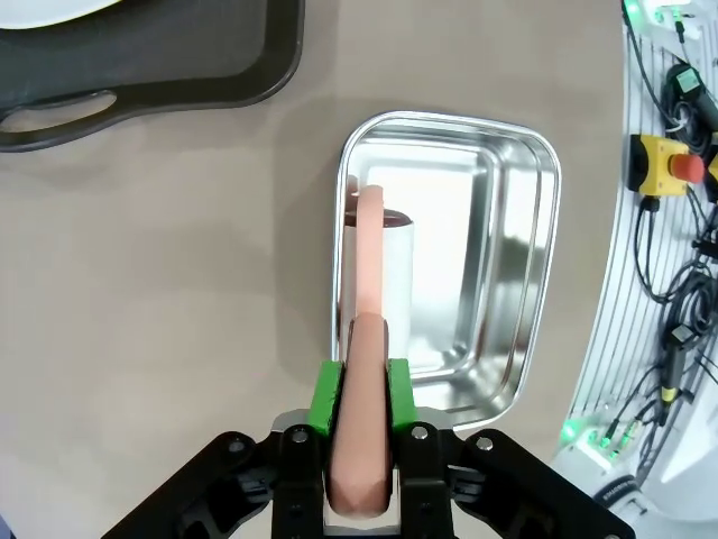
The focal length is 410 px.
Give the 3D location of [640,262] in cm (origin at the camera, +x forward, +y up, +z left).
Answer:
(51.0, 2.1, -42.3)

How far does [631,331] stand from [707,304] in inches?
9.10

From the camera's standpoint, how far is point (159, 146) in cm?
20.6

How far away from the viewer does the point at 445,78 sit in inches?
9.08

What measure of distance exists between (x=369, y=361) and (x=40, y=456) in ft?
1.012

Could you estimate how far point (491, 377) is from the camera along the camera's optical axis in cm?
26.7

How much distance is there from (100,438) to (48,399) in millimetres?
50

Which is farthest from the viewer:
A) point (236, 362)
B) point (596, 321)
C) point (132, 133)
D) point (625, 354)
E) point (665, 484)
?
point (665, 484)

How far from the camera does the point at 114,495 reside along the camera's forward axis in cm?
26.7

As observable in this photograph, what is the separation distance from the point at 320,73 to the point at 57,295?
216mm

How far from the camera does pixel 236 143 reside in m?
0.216

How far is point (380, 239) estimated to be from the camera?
188 millimetres

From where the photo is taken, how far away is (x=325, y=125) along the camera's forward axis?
0.225 m

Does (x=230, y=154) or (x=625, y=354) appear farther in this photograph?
(x=625, y=354)

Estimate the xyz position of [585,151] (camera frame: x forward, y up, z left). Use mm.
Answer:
(269, 95, -174)

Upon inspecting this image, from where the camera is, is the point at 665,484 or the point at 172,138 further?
the point at 665,484

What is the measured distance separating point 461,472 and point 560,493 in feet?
0.095

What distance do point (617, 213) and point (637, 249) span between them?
7.8cm

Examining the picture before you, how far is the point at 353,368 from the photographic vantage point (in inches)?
5.77

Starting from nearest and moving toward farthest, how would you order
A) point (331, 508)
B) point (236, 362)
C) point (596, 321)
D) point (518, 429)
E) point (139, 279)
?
point (331, 508) → point (139, 279) → point (236, 362) → point (518, 429) → point (596, 321)

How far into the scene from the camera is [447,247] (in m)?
0.266

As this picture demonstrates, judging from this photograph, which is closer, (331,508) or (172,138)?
(331,508)

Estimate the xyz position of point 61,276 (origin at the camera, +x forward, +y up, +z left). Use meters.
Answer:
(0.211, -0.001, 0.189)
